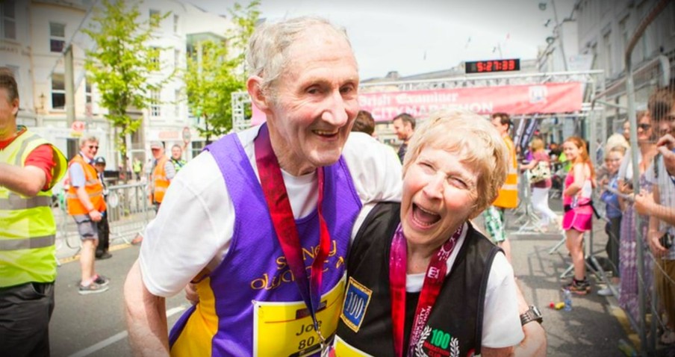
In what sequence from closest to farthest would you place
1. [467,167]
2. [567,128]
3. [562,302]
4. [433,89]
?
[467,167] → [562,302] → [433,89] → [567,128]

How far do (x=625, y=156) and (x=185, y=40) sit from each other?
36.3 m

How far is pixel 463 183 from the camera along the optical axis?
137cm

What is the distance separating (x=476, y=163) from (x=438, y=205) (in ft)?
0.54

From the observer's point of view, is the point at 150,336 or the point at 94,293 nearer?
the point at 150,336

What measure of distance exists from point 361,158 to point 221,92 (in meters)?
20.7

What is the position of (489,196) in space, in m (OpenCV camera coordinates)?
(0.47, 0.06, 1.43)

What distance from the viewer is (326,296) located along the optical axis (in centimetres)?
157

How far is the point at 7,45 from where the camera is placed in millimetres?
1681

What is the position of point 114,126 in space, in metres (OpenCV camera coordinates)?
(-6.56, -1.53, 13.62)

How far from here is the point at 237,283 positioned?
56.6 inches

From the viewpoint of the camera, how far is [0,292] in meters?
2.18

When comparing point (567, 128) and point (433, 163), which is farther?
point (567, 128)

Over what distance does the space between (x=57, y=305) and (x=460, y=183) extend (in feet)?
17.4

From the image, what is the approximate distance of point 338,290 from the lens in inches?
64.0

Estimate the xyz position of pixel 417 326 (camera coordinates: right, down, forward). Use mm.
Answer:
(243, 447, 1401)

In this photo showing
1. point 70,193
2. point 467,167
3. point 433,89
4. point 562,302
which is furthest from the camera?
point 433,89

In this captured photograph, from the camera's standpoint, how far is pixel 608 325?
4371mm

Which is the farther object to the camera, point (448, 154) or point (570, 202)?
point (570, 202)

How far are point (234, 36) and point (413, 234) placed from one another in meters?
19.9

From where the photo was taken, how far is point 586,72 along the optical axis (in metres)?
9.74

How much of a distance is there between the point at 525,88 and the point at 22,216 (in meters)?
9.84

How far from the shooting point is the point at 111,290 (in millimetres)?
5629
